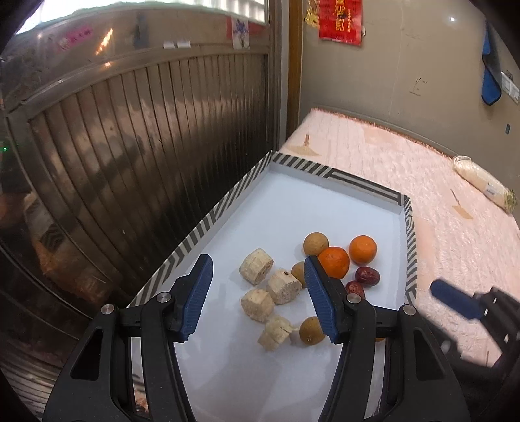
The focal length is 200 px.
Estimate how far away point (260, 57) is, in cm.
44.2
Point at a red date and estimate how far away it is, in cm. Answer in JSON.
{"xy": [353, 287], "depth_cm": 16.2}
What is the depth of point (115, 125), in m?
0.193
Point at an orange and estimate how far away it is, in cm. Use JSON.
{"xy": [334, 260], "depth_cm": 16.9}
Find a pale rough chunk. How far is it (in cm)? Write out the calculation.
Pixel: (257, 264)
Edges: (246, 279), (266, 253)
Span in pixels = √((266 − 246)² + (279 − 253)²) = 33 px
Physical span ≈ 3.1 cm
Distance = focal length × physical span / span in pixels = 200 × 3.1 / 33 = 18.8 cm
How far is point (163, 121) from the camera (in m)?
0.274
